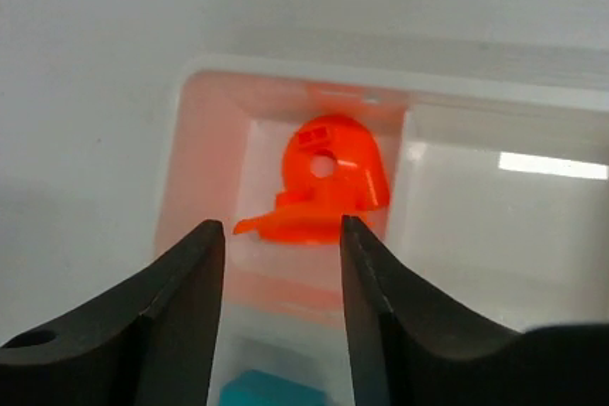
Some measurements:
To tow the tray located at column 526, row 89 closer to the centre of the photo, which side of it should the rope be tied to, left or right? left
If you faced the camera, which of your ears, left or right, would be farther from the tray located at column 526, row 89? right
